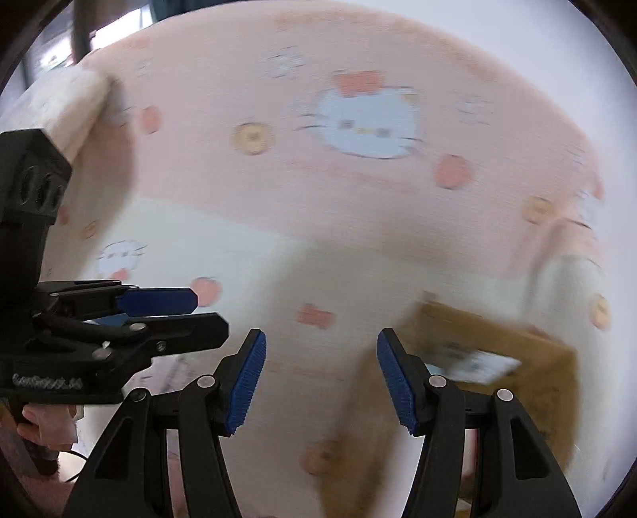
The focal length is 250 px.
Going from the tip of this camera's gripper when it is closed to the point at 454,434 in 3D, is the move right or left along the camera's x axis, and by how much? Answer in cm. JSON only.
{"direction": "right", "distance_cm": 3.8}

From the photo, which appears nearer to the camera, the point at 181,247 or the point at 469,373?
the point at 469,373

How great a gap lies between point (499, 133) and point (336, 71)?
0.966 ft

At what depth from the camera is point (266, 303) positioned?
0.400 meters

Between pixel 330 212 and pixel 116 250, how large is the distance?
475 millimetres

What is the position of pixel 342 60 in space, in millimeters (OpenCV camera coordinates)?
(34, -320, 273)

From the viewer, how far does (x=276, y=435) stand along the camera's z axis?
29.4 centimetres

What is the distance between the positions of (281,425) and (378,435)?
14.8 centimetres

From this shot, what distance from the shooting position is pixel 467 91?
26.2cm

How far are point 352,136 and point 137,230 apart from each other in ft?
1.588

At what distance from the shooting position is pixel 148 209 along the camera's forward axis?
456 millimetres

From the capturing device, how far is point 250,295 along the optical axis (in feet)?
1.322

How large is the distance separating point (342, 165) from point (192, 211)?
0.330 metres

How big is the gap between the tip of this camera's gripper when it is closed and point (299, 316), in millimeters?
273

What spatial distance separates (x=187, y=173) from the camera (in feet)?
1.423

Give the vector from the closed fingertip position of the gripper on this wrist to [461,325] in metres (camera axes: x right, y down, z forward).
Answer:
(0.140, 0.020, 0.082)

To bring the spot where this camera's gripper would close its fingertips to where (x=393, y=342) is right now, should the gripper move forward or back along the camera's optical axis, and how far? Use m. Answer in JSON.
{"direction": "back", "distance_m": 0.026}

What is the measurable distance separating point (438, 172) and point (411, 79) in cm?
16.9

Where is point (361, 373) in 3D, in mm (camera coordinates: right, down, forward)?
(65, 166, 358)

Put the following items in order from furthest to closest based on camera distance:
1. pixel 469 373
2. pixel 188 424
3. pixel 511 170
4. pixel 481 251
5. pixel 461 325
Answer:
pixel 481 251 > pixel 511 170 > pixel 469 373 > pixel 461 325 > pixel 188 424

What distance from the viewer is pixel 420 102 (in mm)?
299

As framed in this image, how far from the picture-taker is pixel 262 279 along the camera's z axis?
420mm

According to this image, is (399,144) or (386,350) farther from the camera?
(399,144)

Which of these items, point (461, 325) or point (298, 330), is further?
point (298, 330)

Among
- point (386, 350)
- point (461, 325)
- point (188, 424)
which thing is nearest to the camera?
point (188, 424)

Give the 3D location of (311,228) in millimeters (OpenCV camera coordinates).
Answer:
(-16, -78, 470)

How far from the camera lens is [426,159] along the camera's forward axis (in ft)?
1.178
